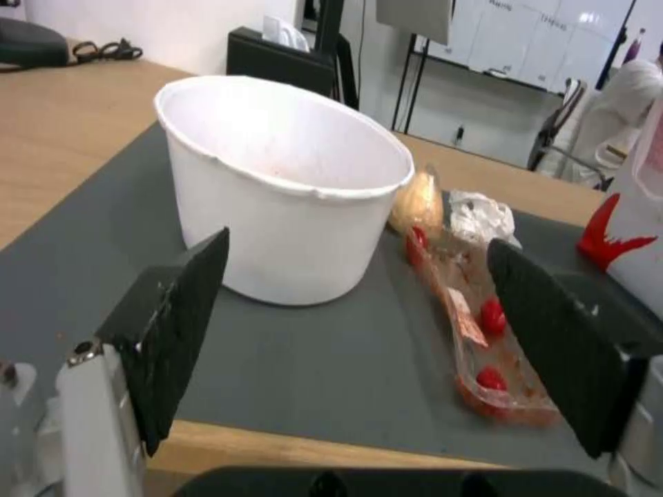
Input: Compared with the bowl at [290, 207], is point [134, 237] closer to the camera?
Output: no
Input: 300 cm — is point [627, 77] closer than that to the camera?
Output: yes
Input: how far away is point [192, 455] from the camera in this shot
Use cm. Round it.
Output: 19 cm
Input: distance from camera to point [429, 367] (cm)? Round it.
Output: 27 cm
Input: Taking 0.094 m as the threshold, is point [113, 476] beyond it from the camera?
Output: no
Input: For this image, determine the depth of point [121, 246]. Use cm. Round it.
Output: 28 cm
